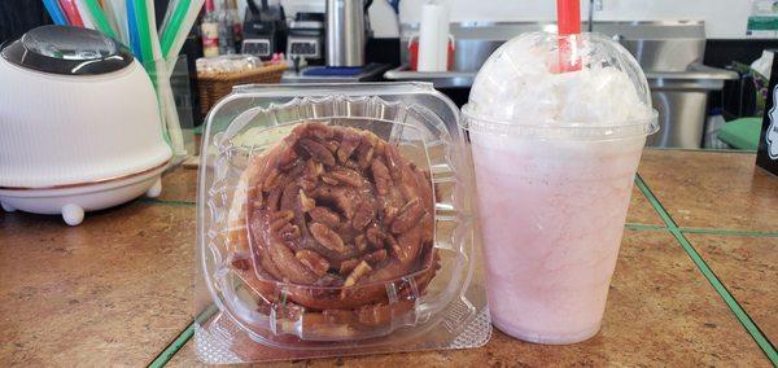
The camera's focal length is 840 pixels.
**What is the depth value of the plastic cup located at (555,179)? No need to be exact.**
~450 millimetres

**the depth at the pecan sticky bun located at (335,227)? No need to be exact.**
~467 millimetres

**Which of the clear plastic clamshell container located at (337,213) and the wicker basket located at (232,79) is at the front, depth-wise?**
the clear plastic clamshell container

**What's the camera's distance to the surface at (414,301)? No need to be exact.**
~479 millimetres

